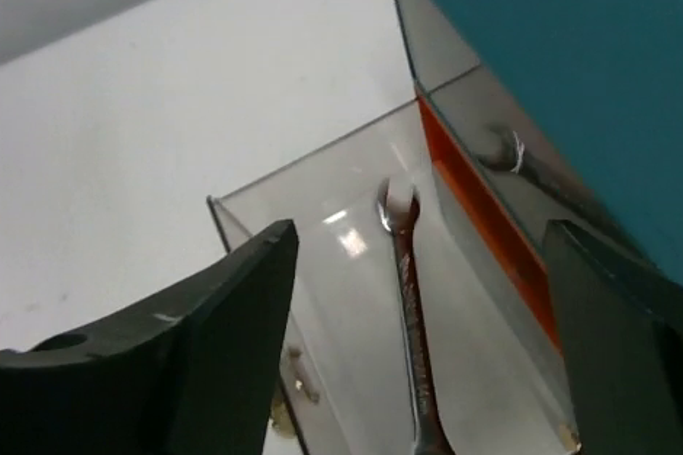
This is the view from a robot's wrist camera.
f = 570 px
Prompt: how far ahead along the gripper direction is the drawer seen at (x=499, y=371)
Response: 4 cm

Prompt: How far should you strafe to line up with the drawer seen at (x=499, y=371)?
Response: 5 cm to the right

